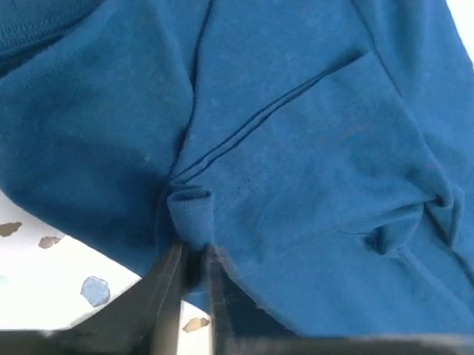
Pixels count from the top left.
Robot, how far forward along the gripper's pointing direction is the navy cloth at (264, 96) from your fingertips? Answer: Approx. 71 mm.
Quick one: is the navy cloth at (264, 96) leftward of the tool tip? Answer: No.
